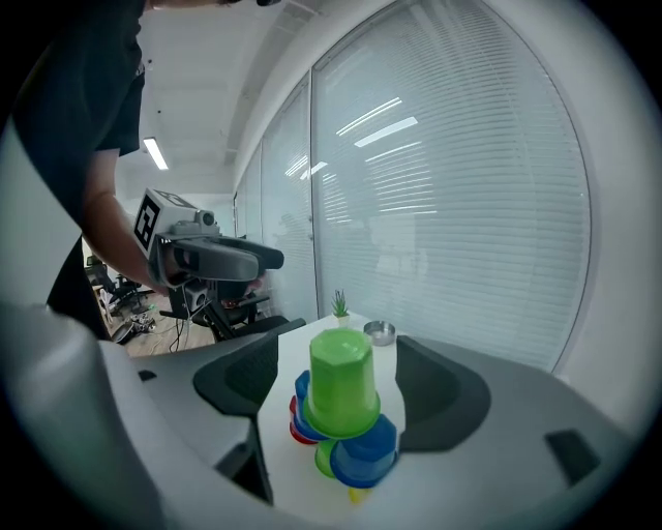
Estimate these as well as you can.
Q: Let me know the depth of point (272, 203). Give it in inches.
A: 51.8 in
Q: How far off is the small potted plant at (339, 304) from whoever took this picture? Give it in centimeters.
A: 51.3 cm
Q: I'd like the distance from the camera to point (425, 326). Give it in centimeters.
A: 45.9 cm
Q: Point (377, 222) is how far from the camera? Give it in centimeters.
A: 55.5 cm
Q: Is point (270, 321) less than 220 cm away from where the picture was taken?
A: yes
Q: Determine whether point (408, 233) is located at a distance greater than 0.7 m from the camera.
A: no
